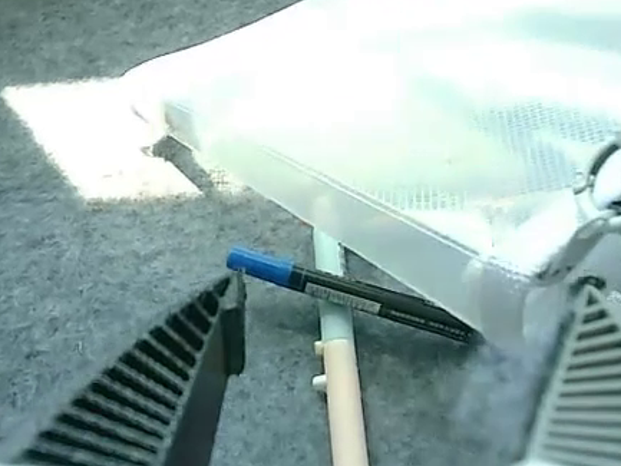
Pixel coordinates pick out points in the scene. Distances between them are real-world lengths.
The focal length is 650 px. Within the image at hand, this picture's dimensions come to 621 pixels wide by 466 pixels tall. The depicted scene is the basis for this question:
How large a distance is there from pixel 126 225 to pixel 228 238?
1.87 inches

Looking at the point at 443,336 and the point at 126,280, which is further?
the point at 126,280

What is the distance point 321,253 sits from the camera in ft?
0.861

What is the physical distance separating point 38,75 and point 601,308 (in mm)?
315

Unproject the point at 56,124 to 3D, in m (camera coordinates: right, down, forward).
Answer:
(-0.128, -0.055, 0.317)

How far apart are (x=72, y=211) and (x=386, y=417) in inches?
6.46

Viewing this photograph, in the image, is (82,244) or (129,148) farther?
(129,148)

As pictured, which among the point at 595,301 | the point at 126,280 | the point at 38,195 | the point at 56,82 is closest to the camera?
the point at 595,301

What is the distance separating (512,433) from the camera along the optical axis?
235 millimetres

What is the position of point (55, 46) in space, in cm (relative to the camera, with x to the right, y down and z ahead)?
(-14.1, -10.3, 34.4)

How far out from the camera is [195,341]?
11.2 centimetres

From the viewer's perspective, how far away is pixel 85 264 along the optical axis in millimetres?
277

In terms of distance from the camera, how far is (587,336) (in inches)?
3.87

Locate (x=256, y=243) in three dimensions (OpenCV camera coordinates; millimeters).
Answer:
(-23, 4, 277)

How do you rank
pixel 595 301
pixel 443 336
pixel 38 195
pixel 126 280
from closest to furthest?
pixel 595 301 → pixel 443 336 → pixel 126 280 → pixel 38 195

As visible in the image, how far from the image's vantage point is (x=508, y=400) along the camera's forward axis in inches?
9.44

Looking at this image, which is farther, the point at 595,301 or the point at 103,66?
the point at 103,66

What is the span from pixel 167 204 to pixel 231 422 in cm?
10.1

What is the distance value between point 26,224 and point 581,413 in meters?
0.264

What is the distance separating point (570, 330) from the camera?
100mm

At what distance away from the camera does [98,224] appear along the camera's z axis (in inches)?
11.29

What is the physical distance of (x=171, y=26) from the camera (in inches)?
13.56

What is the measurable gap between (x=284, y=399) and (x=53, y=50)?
0.230 m
